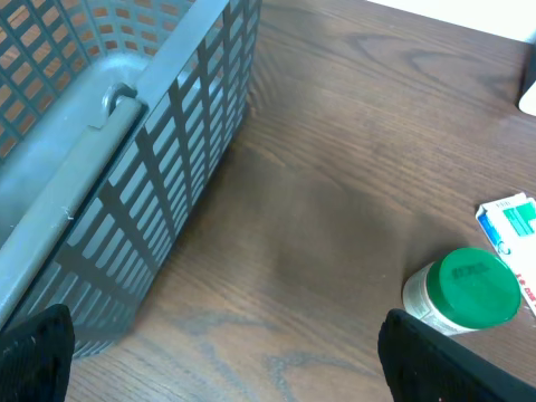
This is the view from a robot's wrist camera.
Which way should I jog the tool to line it up with the green-lidded jar, left or right?
right
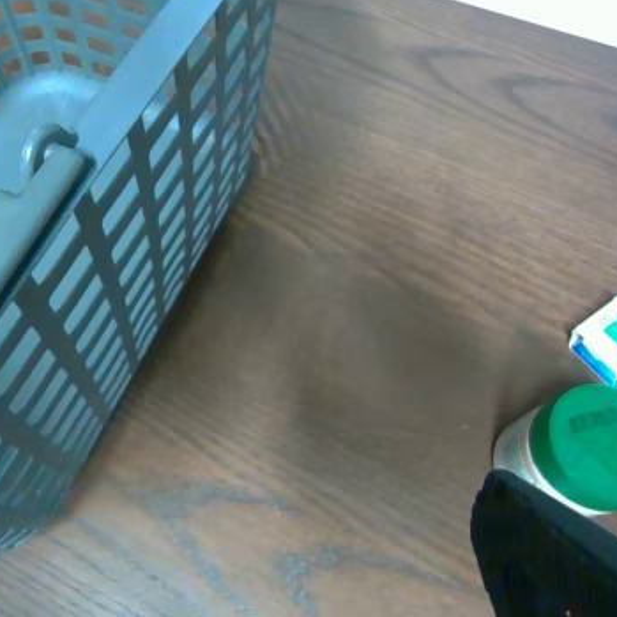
Which way should I jog the tool to line it up with the green-lidded jar, left or right?
right
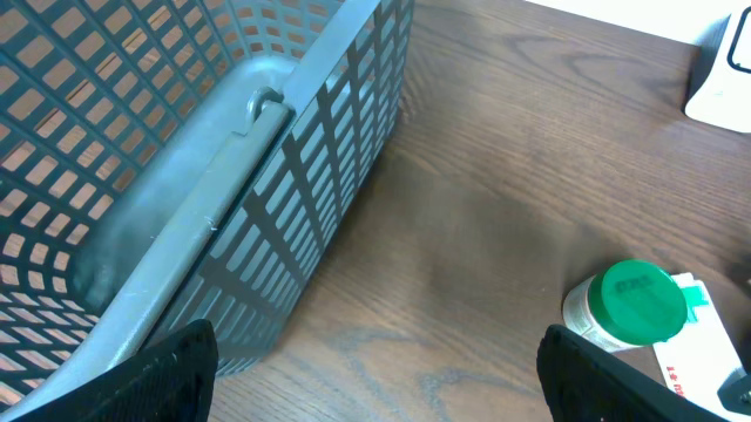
Which way should I jog the tool to line it up with the green-lidded jar, left or right?
right
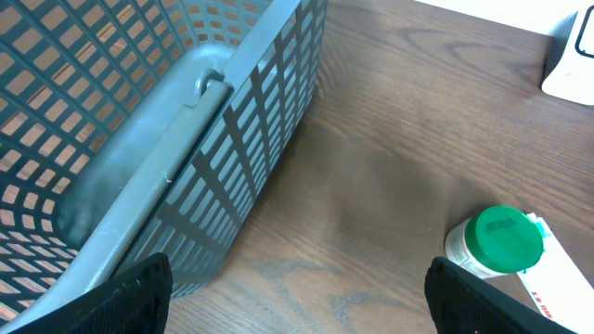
Which way should I jog the tool to line it up with the green-lidded jar, left or right?
right
